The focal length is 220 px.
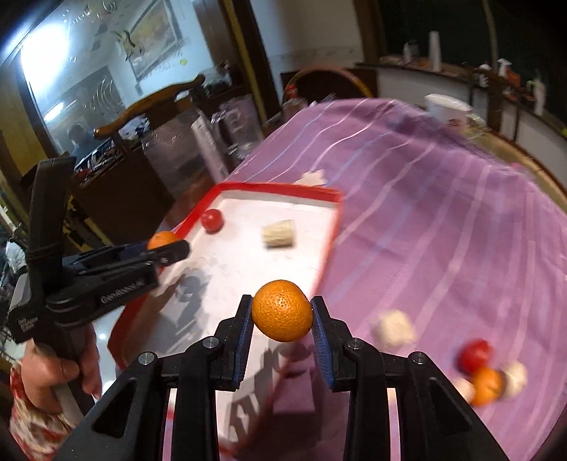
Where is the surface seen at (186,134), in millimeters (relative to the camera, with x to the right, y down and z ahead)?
(-289, -342, 569)

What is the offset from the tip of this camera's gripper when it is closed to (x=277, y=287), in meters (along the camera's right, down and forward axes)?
(-0.003, -0.015, -0.019)

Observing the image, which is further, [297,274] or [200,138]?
[200,138]

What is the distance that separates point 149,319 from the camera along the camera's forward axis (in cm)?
22.8

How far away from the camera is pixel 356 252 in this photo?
0.740 ft

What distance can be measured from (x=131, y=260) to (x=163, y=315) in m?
0.13

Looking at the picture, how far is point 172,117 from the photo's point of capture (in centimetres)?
54.4

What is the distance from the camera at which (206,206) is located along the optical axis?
0.32 m

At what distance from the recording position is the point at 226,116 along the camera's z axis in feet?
1.42

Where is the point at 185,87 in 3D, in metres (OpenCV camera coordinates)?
(-0.321, -0.536, 0.547)

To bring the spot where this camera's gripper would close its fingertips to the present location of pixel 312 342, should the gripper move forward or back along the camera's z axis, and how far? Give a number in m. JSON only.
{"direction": "forward", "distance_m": 0.046}

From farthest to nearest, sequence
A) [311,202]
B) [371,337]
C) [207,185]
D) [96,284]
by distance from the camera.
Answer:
[207,185]
[311,202]
[371,337]
[96,284]

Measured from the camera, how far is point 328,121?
373 mm

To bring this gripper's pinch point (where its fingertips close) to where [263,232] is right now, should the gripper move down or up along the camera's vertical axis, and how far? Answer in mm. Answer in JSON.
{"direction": "up", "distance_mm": 51}

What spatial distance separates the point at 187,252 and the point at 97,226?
1.05 m

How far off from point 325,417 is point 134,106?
0.77 m

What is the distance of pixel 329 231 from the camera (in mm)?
251

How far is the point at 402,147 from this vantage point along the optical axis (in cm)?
32.5

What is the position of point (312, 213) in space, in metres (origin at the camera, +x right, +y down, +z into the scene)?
(0.042, -0.040, 0.276)

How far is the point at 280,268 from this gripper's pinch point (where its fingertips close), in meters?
0.11

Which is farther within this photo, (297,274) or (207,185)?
(207,185)

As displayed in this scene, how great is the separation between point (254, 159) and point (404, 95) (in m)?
1.33

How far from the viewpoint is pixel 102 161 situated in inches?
29.52

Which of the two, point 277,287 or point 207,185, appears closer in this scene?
point 277,287

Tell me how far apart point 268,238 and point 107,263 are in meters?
0.17

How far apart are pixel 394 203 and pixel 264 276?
0.19m

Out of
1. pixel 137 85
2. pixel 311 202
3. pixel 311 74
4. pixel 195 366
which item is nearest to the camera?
pixel 195 366
